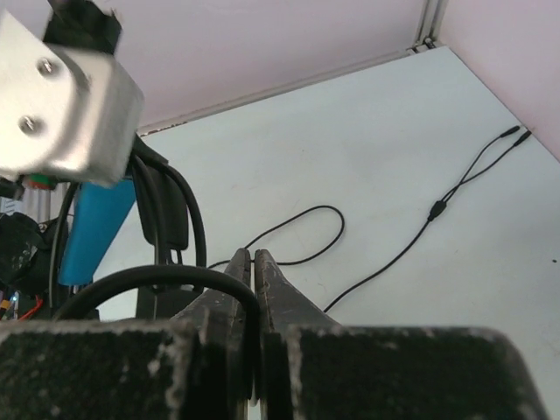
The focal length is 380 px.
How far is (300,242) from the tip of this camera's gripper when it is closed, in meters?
0.39

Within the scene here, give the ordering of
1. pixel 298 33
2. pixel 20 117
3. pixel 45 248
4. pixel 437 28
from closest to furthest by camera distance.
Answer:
pixel 20 117 < pixel 45 248 < pixel 298 33 < pixel 437 28

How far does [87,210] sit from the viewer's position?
0.28 meters

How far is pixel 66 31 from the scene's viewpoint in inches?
4.56

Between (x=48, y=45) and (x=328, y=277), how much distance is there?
0.44 m

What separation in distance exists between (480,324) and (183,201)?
0.40 metres

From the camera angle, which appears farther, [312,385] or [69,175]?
[69,175]

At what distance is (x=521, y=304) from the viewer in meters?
0.47

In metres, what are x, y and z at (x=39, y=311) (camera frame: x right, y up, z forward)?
(-0.331, -0.139, 0.493)

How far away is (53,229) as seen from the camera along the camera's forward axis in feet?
1.84

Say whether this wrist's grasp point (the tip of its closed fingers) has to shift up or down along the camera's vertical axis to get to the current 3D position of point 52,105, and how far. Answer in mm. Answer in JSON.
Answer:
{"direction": "up", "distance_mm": 50}

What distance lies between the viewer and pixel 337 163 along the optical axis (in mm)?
604

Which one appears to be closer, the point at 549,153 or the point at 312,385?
the point at 312,385

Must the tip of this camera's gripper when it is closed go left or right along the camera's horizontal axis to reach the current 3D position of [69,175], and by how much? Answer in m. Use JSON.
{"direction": "left", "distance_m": 0.059}

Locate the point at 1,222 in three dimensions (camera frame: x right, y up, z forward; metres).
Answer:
(-0.327, -0.015, 0.417)

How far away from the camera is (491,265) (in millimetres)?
500

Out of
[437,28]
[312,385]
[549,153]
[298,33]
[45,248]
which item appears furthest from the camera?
[437,28]

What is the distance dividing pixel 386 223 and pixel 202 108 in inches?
16.99

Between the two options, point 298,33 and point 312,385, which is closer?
point 312,385

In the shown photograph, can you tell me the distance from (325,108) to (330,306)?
13.96 inches

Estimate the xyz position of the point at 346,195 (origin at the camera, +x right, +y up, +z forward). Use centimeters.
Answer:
(9.8, 2.1, 57.1)

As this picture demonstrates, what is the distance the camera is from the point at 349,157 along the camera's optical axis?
60.9 centimetres

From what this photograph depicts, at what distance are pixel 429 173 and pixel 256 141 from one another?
278 millimetres

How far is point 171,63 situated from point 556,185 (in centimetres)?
63.3

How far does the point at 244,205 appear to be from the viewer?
57.6 centimetres

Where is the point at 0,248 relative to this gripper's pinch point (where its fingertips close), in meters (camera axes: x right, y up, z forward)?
(-0.315, -0.026, 0.265)

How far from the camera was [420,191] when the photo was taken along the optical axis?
1.858 feet
